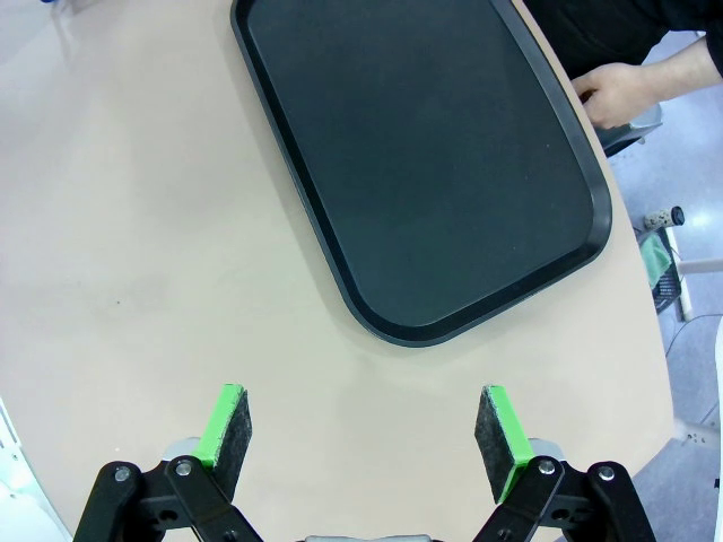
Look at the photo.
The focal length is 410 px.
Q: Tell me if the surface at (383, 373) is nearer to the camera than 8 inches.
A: no
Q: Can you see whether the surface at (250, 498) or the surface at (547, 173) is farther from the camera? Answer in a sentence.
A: Of the two, the surface at (250, 498) and the surface at (547, 173), the farther is the surface at (547, 173).
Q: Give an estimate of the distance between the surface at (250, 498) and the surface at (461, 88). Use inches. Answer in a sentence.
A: Taking depth into account, the surface at (250, 498) and the surface at (461, 88) are 14.7 inches apart.
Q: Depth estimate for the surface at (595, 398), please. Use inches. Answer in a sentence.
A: The surface at (595, 398) has a depth from the camera of 13.0 inches.
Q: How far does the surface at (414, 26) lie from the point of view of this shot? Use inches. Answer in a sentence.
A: The camera is separated from the surface at (414, 26) by 12.2 inches.
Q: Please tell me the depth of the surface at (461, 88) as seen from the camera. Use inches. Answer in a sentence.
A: The camera sees the surface at (461, 88) at a depth of 12.4 inches.
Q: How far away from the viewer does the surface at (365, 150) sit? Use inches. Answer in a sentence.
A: The range from the camera to the surface at (365, 150) is 11.7 inches.
